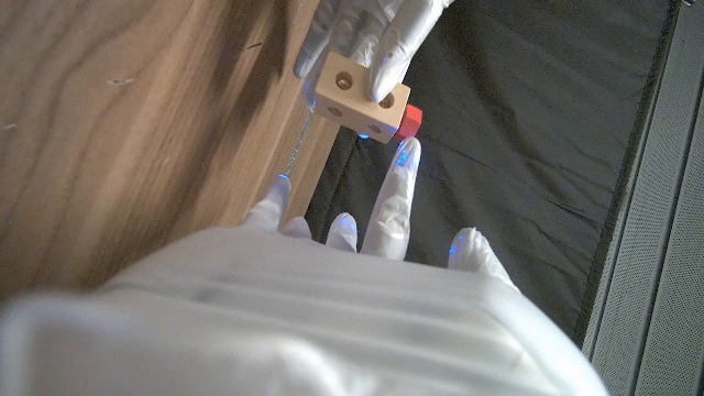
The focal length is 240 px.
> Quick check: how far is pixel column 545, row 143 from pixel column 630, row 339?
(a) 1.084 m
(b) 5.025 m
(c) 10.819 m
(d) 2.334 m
a
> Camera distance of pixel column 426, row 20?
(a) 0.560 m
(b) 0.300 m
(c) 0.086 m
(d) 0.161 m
d
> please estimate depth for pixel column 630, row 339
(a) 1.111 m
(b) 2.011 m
a
